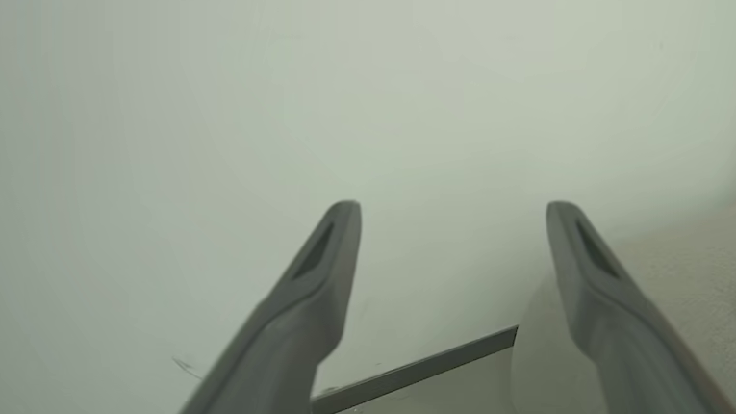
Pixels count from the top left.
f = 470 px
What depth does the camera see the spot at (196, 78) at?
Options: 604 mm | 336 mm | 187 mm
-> 604 mm
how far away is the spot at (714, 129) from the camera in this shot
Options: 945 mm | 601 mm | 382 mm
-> 945 mm
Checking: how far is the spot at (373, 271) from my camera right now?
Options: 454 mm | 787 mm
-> 787 mm
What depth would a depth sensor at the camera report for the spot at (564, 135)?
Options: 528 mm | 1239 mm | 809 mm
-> 809 mm
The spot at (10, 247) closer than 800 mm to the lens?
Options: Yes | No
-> Yes
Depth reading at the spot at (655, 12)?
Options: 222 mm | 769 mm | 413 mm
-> 769 mm
